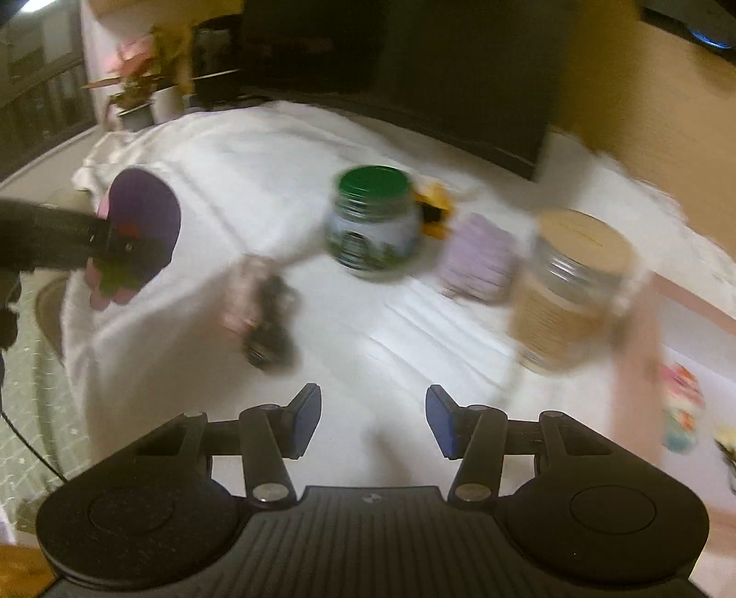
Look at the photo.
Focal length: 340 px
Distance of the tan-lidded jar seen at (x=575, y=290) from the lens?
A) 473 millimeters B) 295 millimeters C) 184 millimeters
C)
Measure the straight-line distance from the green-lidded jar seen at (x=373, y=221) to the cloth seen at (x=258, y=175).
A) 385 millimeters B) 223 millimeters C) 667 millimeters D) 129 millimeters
B)
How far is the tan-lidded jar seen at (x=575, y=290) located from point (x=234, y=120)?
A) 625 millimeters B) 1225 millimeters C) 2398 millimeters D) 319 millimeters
A)
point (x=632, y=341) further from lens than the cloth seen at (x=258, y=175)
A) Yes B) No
B)
